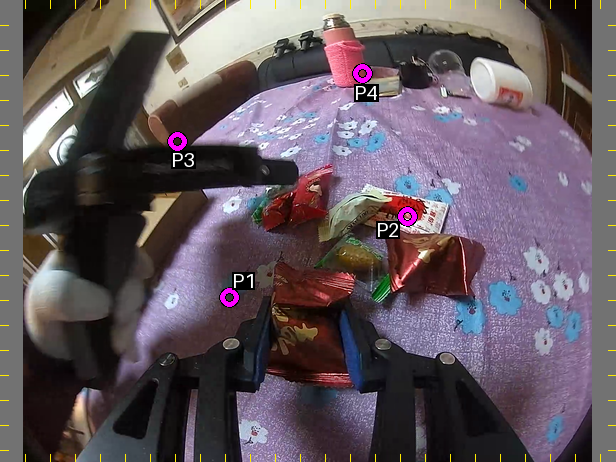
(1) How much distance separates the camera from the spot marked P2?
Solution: roughly 0.14 metres
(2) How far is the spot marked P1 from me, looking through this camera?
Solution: roughly 0.16 metres
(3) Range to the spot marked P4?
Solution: roughly 0.35 metres
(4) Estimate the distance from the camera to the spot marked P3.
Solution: roughly 1.09 metres
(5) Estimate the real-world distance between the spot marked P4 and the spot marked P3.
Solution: roughly 1.21 metres
